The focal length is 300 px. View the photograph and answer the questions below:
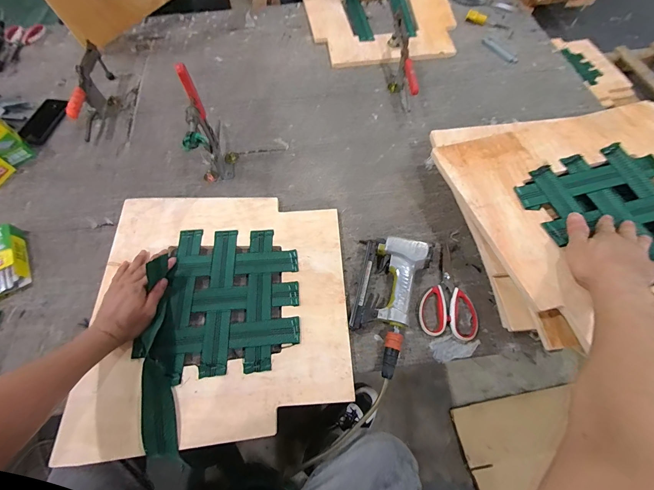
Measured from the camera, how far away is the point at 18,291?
579 millimetres

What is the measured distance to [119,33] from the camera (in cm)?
96.1

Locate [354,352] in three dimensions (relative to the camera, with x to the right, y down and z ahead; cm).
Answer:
(4.8, 19.1, 52.5)

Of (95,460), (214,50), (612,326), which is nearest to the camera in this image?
(612,326)

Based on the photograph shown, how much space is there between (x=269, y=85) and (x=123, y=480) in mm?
985

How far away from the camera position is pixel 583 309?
458 mm

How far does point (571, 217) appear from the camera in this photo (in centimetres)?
47.8

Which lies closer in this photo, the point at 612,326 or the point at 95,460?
the point at 612,326

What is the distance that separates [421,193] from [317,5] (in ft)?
2.696

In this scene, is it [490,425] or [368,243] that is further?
[490,425]

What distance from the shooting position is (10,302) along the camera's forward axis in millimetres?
570

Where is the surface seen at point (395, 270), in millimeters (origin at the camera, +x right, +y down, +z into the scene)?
(128, 48, 561)

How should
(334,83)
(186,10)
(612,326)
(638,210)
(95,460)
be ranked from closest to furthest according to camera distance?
(612,326) → (95,460) → (638,210) → (334,83) → (186,10)

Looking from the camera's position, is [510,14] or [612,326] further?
[510,14]

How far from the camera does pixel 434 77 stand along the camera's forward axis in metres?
0.840

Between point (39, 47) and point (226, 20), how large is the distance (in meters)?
0.594

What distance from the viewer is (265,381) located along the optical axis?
0.492 metres

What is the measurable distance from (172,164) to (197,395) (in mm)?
538

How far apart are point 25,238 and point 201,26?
2.753 ft

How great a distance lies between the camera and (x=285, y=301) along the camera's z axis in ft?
1.813

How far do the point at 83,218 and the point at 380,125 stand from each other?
736 mm

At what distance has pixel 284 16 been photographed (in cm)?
100.6

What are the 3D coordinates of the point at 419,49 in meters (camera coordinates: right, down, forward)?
(0.276, -0.582, 0.889)
